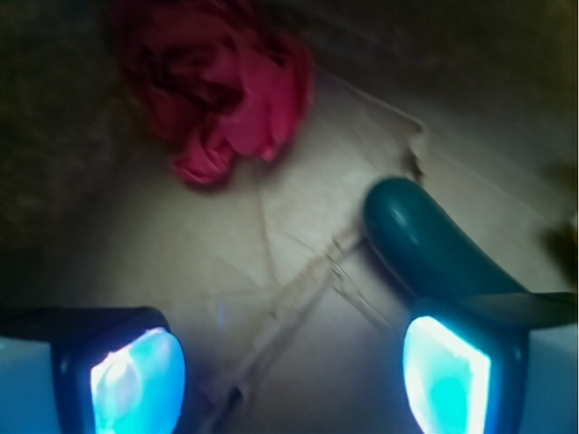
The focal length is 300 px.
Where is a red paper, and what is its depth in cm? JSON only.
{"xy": [223, 85], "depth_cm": 7.6}
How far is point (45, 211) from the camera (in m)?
0.104
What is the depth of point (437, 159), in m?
0.102
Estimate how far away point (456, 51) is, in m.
0.094
